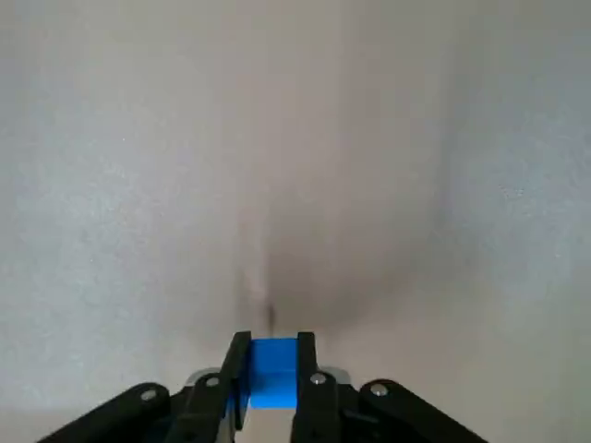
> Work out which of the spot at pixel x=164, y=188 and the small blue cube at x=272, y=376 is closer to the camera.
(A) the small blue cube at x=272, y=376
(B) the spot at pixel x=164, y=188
A
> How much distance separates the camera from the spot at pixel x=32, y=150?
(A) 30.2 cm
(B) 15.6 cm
B
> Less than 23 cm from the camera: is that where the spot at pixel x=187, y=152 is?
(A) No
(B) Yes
B
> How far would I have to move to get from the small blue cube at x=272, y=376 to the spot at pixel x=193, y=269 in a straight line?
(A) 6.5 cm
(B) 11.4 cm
A
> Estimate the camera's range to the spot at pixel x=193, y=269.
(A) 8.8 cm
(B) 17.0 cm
B
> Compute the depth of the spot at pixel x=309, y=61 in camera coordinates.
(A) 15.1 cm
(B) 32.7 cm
A
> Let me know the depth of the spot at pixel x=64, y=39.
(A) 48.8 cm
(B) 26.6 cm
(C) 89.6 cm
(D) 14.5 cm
D
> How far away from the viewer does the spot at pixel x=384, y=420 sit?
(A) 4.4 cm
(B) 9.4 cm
B
